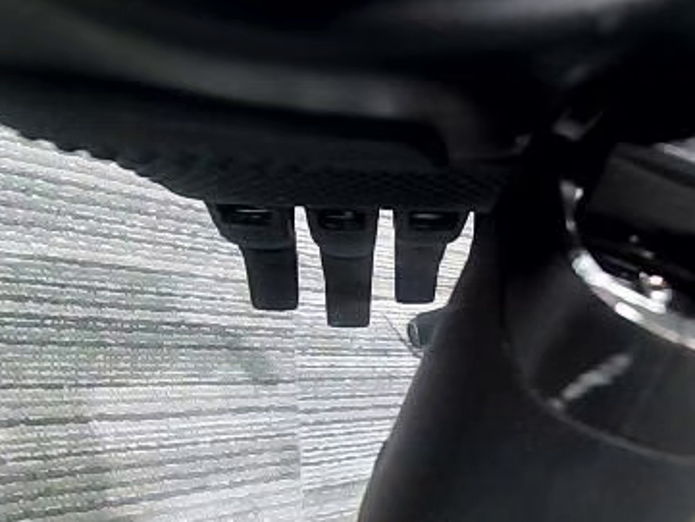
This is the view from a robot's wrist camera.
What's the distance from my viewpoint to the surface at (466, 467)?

It's roughly 5.5 centimeters from the lens.

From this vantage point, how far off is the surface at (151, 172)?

The surface at (151, 172) sits about 7.4 centimeters away.

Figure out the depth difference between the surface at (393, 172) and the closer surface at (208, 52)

The gap is 2.1 centimeters.

